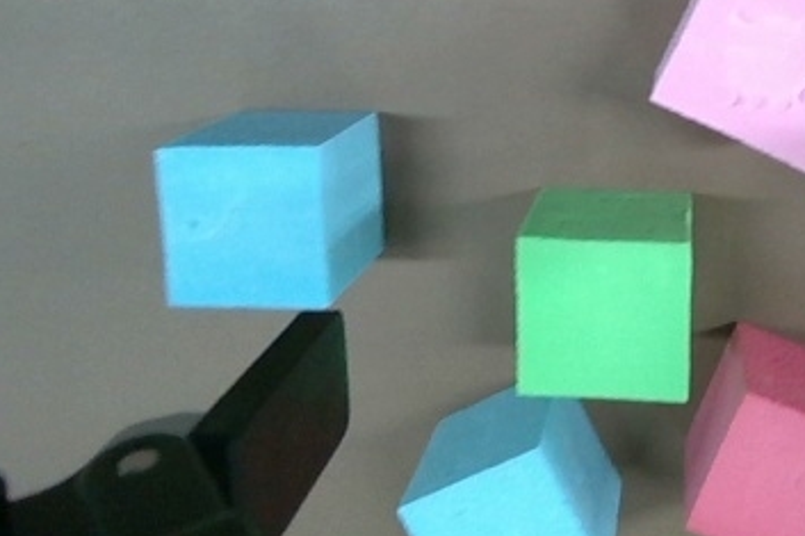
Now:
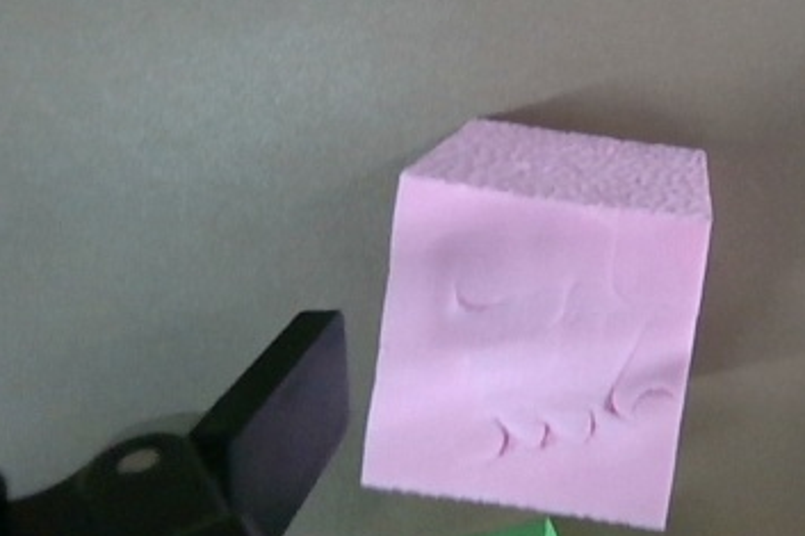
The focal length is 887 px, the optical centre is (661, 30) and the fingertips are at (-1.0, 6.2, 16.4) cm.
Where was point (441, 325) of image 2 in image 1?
[725, 25]
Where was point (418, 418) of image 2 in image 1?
[697, 71]
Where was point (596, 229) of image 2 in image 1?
out of view
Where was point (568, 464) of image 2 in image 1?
[769, 122]
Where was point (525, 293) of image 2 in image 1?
[777, 20]
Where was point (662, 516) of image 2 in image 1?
out of view
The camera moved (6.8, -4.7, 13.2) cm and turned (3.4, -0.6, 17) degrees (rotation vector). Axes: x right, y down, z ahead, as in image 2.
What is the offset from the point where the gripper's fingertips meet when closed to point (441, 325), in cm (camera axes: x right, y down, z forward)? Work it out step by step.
Same point in image 1: (725, 25)
Lens distortion: small
Corrected for the turn = (725, 25) rotated by (-3.4, 0.6, -17) degrees = (738, 57)
Shift in x = 738 - 441 = 297 px
Pixels from centre = 738 - 661 = 77 px
Depth = (focal length * move right - pixels from centre * move ahead) / shift = (887 * 6.8 - 77 * 13.2) / 297 = (6031.6 - 1016.4) / 297 = 5015.2 / 297 = 16.9 cm
Right of the camera = (x - centre x) * depth / focal length = (441 - 661) * 16.9 / 887 = -4.2 cm
Down from the camera = (y - centre y) * depth / focal length = (325 - 30) * 16.9 / 887 = 5.6 cm
From the fingertips = (right, down, depth) - fingertips = (-4.2, 5.6, 16.9) - (-1.0, 6.2, 16.4) = (-3.2, -0.6, 0.5) cm
Would closing now pinch that exact spot? maybe
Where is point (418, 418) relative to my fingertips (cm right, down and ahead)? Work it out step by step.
Same point in image 1: (697, 71)
Lens distortion: small
Corrected for the turn = (697, 71) rotated by (-3.4, 0.6, -17) degrees = (725, 109)
Shift in y = 109 - 418 = -309 px
Pixels from centre = 109 - 30 = 79 px
Depth = (focal length * move down - pixels from centre * move ahead) / shift = (887 * (-4.7) - 79 * 13.2) / (-309) = (-4168.9 - 1042.8) / (-309) = -5211.7 / (-309) = 16.9 cm
Right of the camera = (x - centre x) * depth / focal length = (418 - 661) * 16.9 / 887 = -4.6 cm
Down from the camera = (y - centre y) * depth / focal length = (418 - 30) * 16.9 / 887 = 7.4 cm
From the fingertips = (right, down, depth) - fingertips = (-4.6, 7.4, 16.9) - (-1.0, 6.2, 16.4) = (-3.6, 1.2, 0.5) cm
Would closing now pinch that exact spot? maybe
